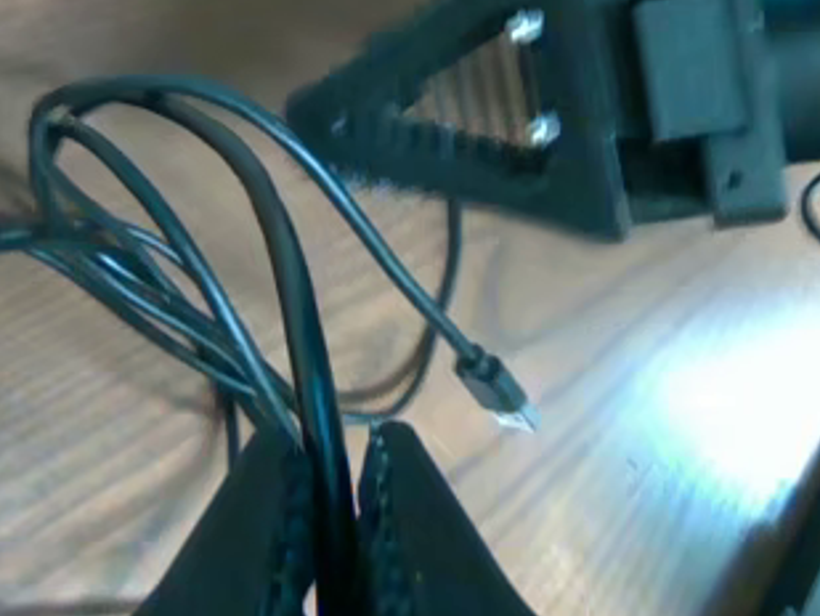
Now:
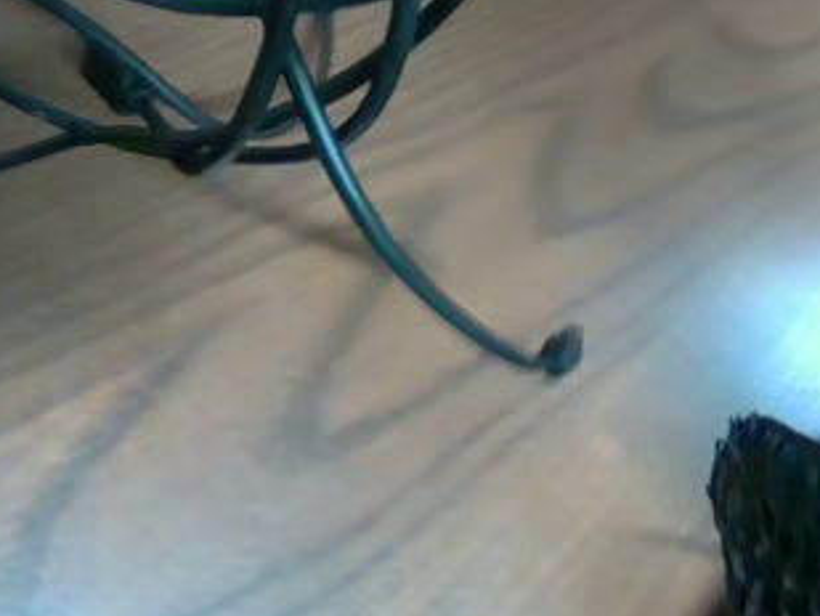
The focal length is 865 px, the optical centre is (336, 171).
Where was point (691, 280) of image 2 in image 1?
[625, 386]
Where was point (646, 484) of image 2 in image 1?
[602, 587]
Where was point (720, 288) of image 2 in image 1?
[652, 391]
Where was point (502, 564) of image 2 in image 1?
out of view
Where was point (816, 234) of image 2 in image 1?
[730, 333]
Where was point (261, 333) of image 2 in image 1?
hidden
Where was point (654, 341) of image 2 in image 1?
[598, 447]
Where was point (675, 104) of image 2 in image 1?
hidden
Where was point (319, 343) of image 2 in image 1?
hidden
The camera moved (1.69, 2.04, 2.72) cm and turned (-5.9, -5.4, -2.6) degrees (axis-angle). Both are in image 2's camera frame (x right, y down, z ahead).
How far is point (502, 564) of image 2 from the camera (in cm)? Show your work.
In image 1: out of view, so can't triangulate
Depth: about 29.5 cm
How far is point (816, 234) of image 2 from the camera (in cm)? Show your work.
In image 1: (730, 333)
Lens distortion: small
Without the rotation = (730, 333) rotated by (5.9, 5.4, 2.6) degrees = (820, 268)
Shift in y = 268 - 234 = 34 px
Pixels from centre = 268 - 171 = 97 px
Depth = (focal length * move down - pixels from centre * move ahead) / shift = (865 * 2.04 - 97 * 2.72) / 34 = (1764.6 - 263.84) / 34 = 1500.76 / 34 = 44.1 cm
